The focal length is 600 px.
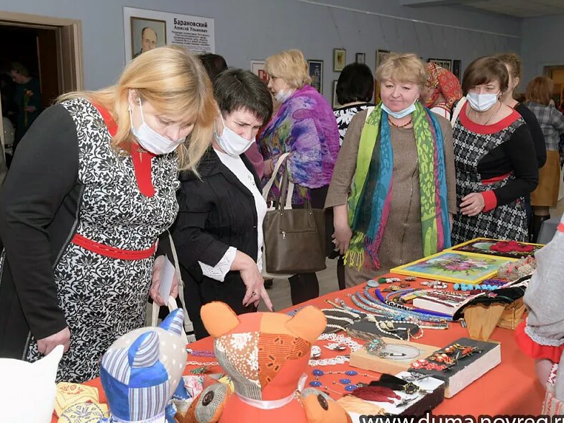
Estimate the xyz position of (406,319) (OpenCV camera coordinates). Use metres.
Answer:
(0.35, 0.31, 1.72)

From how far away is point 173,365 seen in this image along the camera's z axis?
86 cm

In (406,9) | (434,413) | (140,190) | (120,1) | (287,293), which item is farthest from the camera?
(406,9)

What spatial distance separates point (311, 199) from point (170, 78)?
7.13 ft

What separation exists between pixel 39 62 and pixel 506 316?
525 centimetres

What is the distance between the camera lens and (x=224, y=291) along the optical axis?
6.38ft

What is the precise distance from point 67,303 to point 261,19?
5.89 metres

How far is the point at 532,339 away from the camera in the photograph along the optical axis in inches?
44.5

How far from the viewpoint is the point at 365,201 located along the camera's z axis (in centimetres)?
247

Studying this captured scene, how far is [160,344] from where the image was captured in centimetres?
86

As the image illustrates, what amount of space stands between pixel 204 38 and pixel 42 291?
5208 millimetres

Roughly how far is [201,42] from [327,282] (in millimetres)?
2949

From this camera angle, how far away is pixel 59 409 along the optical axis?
107 cm

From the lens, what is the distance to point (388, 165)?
7.86 feet

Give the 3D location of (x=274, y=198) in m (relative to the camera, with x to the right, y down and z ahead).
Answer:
(-0.04, -0.07, 3.16)

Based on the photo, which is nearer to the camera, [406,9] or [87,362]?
[87,362]

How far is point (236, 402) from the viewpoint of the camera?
3.13 feet

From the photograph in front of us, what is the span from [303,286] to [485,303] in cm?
190

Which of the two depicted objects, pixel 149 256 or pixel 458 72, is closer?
pixel 149 256

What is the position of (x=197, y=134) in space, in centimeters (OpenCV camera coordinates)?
(-24, -22, 171)

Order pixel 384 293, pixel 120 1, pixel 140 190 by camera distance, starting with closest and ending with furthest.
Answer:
1. pixel 140 190
2. pixel 384 293
3. pixel 120 1

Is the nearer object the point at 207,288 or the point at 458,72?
the point at 207,288

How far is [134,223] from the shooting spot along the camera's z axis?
4.85ft
